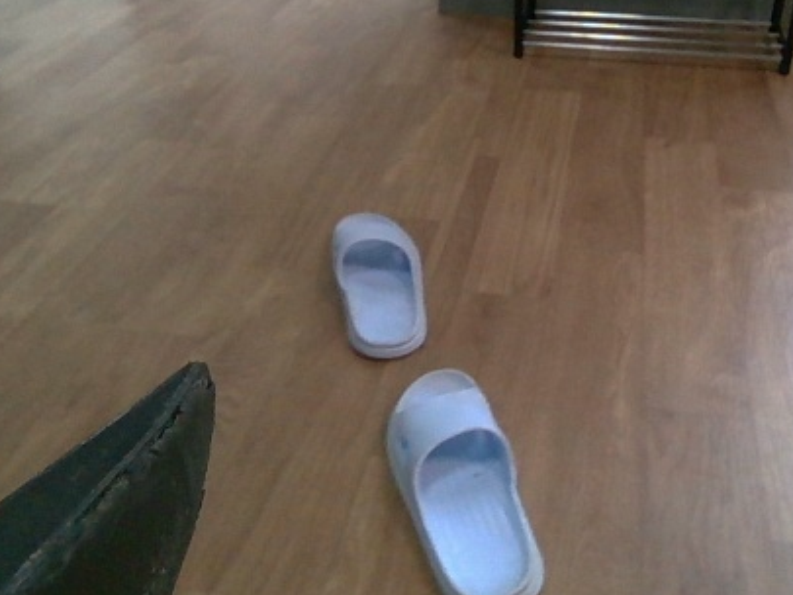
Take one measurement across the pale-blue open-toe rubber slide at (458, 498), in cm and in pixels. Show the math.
Real span ~ 9.6 cm
Edges: (412, 517), (516, 475)
Apparent span = sqrt((516 - 412)**2 + (517 - 475)**2) = 112 px
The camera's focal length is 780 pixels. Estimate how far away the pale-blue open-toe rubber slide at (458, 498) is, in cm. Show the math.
Distance from the camera = focal length * real span / apparent span = 780 * 9.6 / 112 = 66.9 cm
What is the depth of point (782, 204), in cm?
112.0
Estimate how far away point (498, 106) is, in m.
1.402
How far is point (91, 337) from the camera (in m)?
0.874
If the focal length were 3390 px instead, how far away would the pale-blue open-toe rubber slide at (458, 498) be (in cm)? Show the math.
Distance from the camera = focal length * real span / apparent span = 3390 * 9.6 / 112 = 290.6 cm
